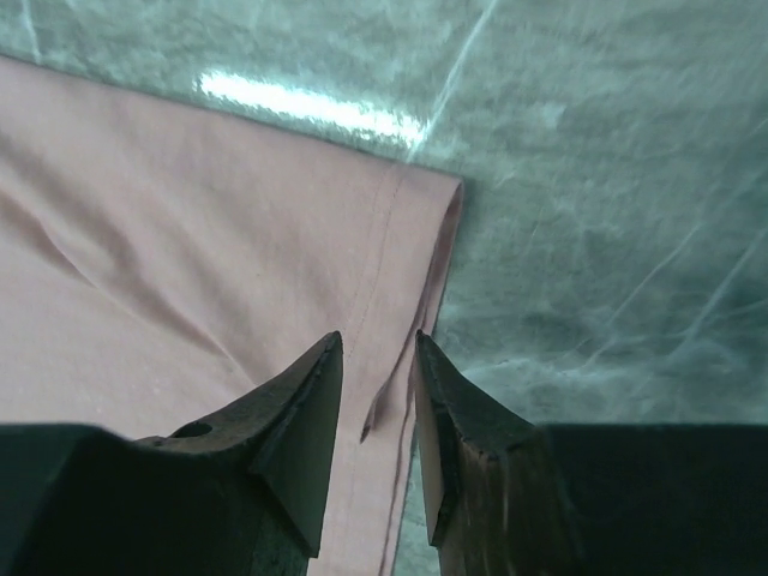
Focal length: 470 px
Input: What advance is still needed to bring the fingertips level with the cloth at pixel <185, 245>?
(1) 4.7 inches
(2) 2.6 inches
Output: 2
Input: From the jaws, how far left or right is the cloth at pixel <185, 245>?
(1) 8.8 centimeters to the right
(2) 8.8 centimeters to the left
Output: 2
